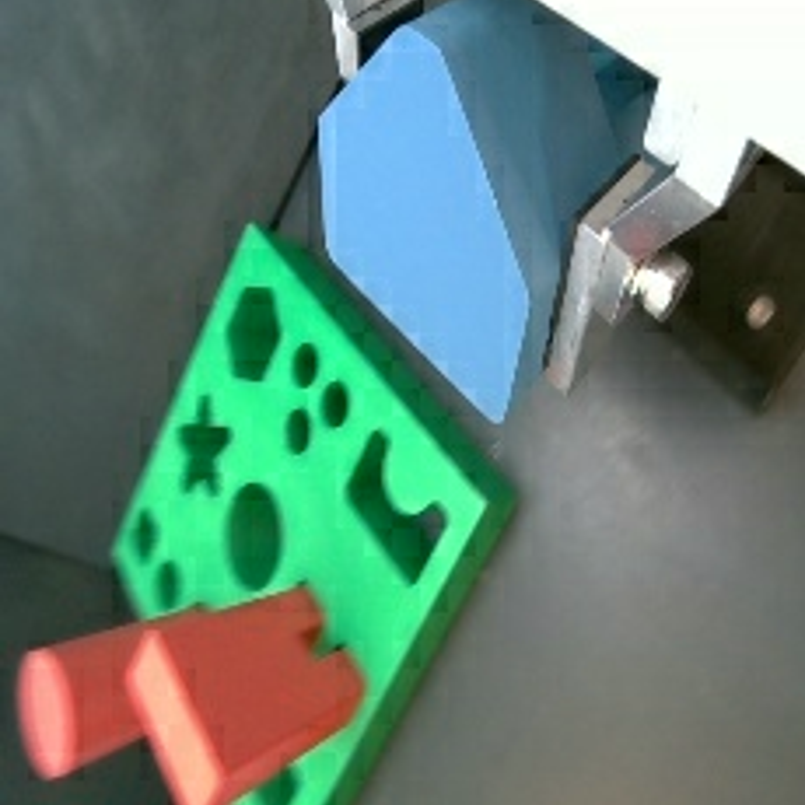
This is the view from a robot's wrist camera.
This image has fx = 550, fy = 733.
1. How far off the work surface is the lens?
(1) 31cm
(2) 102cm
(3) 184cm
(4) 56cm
(1)
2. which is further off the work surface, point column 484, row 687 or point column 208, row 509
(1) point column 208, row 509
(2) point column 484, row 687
(1)
